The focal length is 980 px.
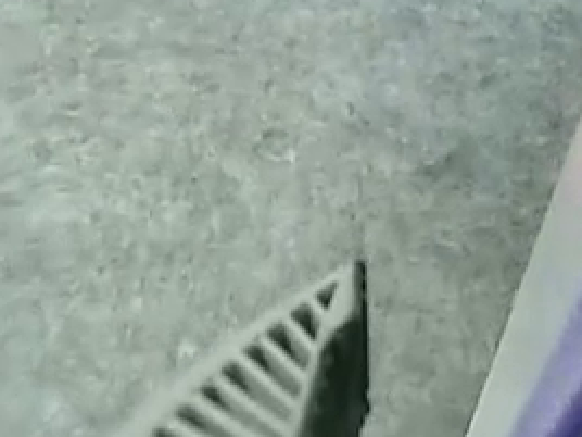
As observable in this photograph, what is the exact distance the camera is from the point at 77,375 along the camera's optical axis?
1.001 ft

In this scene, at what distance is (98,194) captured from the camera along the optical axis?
0.321 m

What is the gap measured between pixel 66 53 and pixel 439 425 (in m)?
0.170

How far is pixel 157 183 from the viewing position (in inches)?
12.73

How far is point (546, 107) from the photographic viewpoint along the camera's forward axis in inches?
13.37

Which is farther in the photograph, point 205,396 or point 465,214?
point 465,214

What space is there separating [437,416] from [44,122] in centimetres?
15.5

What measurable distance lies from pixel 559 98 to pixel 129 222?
0.503 ft

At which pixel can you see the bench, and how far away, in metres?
(81, 3), 0.340 metres

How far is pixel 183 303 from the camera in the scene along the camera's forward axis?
0.313 meters

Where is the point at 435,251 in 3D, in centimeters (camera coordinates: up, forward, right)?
(-1.1, 32.2, 4.7)

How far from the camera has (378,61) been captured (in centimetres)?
34.1

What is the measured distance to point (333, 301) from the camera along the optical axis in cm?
12.3

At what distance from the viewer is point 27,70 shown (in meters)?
0.332

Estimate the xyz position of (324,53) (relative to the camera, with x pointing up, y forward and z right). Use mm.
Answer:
(57, 340, 11)

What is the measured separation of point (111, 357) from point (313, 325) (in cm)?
19.7
